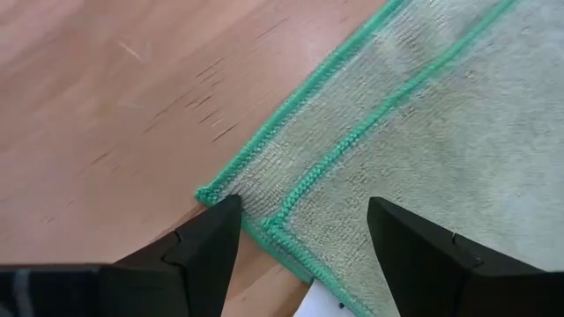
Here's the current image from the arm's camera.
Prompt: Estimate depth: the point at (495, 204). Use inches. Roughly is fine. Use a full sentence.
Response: The camera sees the point at (495, 204) at a depth of 6 in.

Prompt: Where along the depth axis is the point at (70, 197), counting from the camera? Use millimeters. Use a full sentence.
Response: The point at (70, 197) appears at a camera distance of 95 mm.

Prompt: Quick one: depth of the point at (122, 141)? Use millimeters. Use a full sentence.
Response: Relative to the camera, the point at (122, 141) sits at a depth of 95 mm.

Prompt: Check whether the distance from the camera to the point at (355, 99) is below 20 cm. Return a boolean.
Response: True

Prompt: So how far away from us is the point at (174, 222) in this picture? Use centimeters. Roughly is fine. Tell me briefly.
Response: The point at (174, 222) is at a depth of 11 cm.

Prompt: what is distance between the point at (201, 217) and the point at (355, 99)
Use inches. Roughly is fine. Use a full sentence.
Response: The distance separating the point at (201, 217) and the point at (355, 99) is roughly 3 in.

